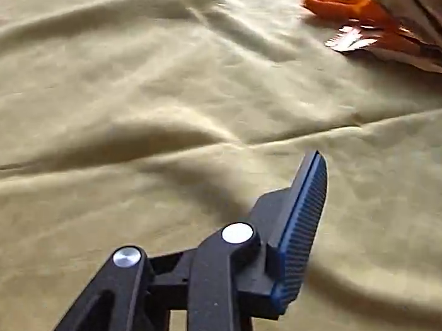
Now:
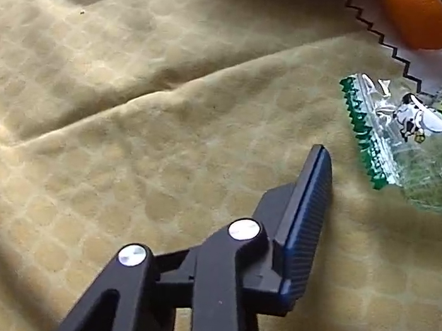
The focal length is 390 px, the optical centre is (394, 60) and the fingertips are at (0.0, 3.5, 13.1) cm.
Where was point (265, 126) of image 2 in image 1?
[421, 153]
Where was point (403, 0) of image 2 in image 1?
out of view
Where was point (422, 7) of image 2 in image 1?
out of view
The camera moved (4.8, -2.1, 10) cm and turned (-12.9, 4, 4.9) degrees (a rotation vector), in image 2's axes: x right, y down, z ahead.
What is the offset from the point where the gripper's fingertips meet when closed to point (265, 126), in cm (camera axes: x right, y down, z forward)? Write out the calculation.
In image 1: (421, 153)
Lens distortion: small
Without the rotation = (421, 153) rotated by (12.9, -4, -4.9) degrees = (397, 62)
Shift in x = 397 - 265 = 132 px
Pixels from centre = 397 - 394 = 3 px
Depth = (focal length * move right - pixels from centre * move ahead) / shift = (390 * 4.8 - 3 * 10) / 132 = (1872 - 30) / 132 = 1842 / 132 = 14.0 cm
Right of the camera ~ -4.8 cm
Down from the camera ~ 2.5 cm
Offset = (right, down, depth) - fingertips = (-4.8, 2.5, 14.0) - (0.0, 3.5, 13.1) = (-4.8, -1.0, 0.9) cm
Between the fingers? maybe
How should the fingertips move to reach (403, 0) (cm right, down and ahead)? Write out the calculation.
In image 1: out of view, so can't triangulate
Depth ~ 17.7 cm
Right of the camera = (x - centre x) * depth / focal length = (403 - 394) * 17.7 / 390 = 0.4 cm
Down from the camera = (y - centre y) * depth / focal length = (0 - 60) * 17.7 / 390 = -2.7 cm
Offset = (right, down, depth) - fingertips = (0.4, -2.7, 17.7) - (0.0, 3.5, 13.1) = (0.4, -6.2, 4.6) cm
Between the fingers? no
